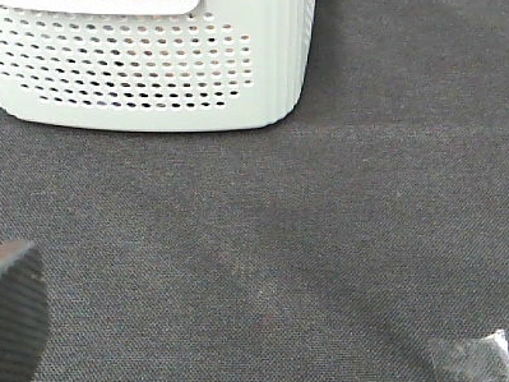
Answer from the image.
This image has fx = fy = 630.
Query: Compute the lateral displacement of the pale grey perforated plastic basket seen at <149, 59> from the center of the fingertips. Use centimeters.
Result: 9.1 to the left
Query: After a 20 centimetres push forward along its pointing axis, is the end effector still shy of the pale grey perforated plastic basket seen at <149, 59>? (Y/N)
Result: Y
